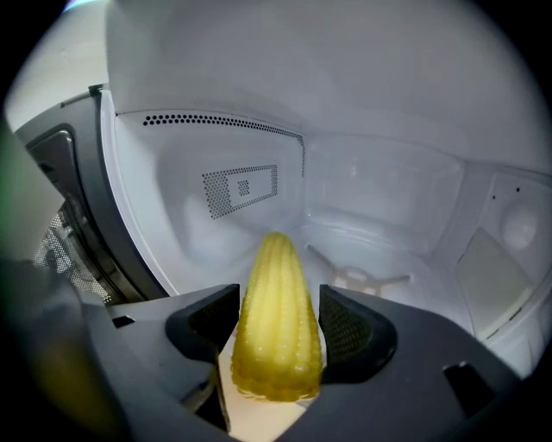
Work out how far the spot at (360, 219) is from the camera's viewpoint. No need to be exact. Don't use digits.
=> Twenty-two centimetres
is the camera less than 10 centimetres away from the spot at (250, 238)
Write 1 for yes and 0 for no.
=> 0
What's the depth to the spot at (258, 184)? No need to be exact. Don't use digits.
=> Twenty centimetres
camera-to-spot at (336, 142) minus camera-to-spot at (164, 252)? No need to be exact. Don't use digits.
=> Eleven centimetres
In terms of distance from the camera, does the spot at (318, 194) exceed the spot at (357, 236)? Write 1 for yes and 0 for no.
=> 1
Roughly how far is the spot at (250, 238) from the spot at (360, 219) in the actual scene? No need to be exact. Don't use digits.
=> Twenty centimetres
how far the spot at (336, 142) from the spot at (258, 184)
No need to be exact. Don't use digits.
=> Fifteen centimetres
